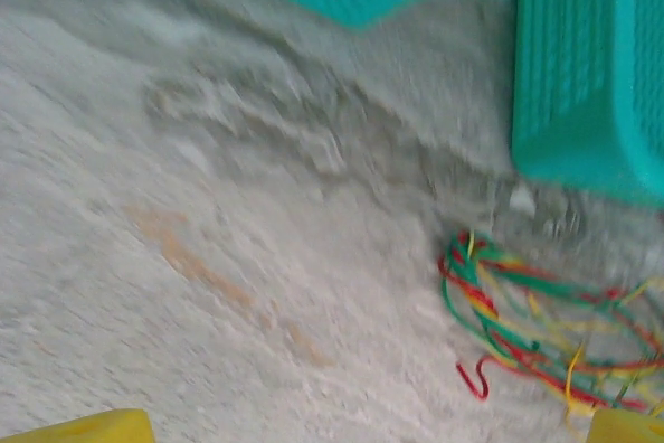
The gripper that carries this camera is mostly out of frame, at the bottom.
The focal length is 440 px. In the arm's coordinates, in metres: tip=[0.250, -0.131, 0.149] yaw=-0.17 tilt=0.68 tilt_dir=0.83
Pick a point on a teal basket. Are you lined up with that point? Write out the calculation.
Teal basket: at (615, 77)
Spot straight below the gripper: (260, 370)
Offset right in the picture ≈ 0.123 m
Offset up in the picture ≈ 0.124 m
Picture right, in the arm's axes = (cos(yaw), sin(yaw)) = (cos(-0.17), sin(-0.17)) = (0.986, -0.169)
Picture up, in the arm's axes = (-sin(yaw), cos(yaw)) = (0.169, 0.986)
Move = offset right × picture right + offset up × picture up = 0.123 × (0.986, -0.169) + 0.124 × (0.169, 0.986) = (0.142, 0.101) m
Target = tip + move = (0.250, -0.131) + (0.142, 0.101) = (0.392, -0.030) m
Length of the move = √(0.142² + 0.101²) = 0.174 m
Lined up (within 0.02 m)? 0.174 ≥ 0.02, so no
